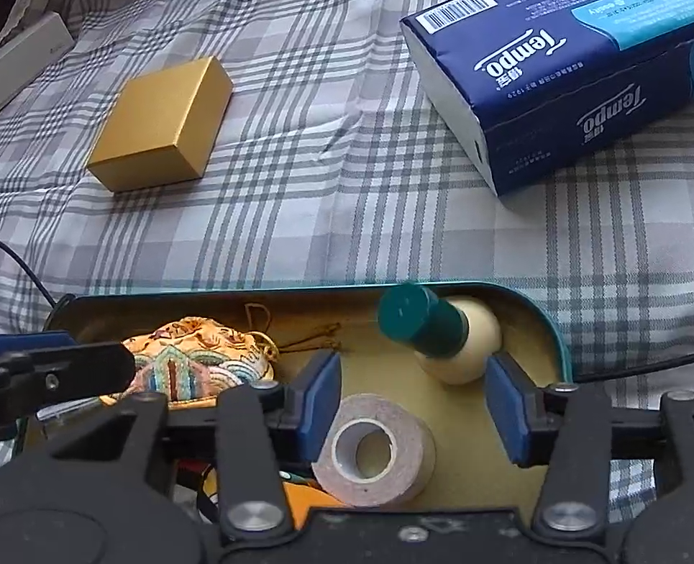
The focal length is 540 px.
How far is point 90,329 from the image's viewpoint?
32.9 centimetres

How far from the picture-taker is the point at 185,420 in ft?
0.30

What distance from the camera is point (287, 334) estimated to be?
0.28 meters

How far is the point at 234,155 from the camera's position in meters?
0.34

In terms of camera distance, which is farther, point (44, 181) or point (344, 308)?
point (44, 181)

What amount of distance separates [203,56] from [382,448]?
36.3 centimetres

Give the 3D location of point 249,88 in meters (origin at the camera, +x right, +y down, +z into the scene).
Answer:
(-0.075, -0.141, 0.376)

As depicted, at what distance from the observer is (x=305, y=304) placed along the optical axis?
0.27m

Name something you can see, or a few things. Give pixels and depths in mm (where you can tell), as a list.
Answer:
- white box [13, 67]: 561 mm
- tape roll [374, 453]: 234 mm
- blue tissue pack [575, 61]: 209 mm
- gold box [158, 124]: 335 mm
- open teal tin [547, 334]: 210 mm
- green-capped bottle [445, 334]

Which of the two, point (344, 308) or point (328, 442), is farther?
point (344, 308)

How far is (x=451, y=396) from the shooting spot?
23.7 centimetres

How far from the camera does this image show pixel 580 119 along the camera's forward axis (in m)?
0.23

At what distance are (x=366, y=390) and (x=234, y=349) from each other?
6.4cm

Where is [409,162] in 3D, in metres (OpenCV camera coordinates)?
(0.034, -0.066, 0.292)

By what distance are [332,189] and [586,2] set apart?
172 mm

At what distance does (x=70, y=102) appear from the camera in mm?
487

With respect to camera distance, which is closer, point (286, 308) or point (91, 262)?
point (286, 308)

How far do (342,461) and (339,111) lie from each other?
0.692ft
